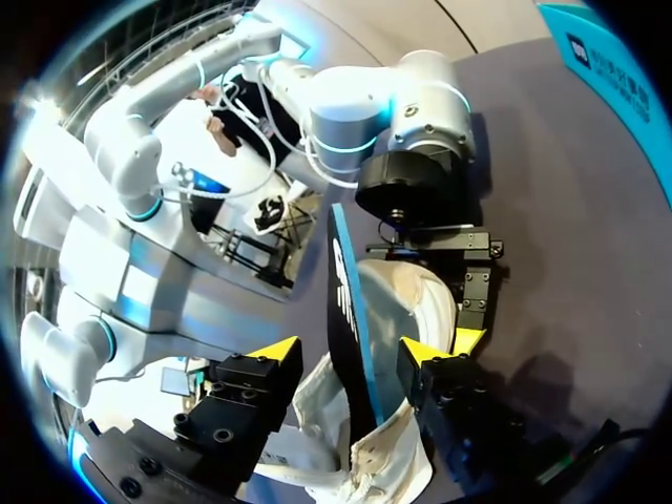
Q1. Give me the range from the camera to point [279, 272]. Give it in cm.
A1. Estimated at 242.4 cm.

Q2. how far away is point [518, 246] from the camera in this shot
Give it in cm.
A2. Close to 17.0 cm.

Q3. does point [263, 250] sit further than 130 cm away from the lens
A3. yep

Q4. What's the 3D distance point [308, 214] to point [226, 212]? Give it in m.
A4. They're about 1.091 m apart.

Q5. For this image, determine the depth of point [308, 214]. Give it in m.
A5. The depth is 2.421 m.

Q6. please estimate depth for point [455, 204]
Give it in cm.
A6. Somewhere near 14.8 cm.

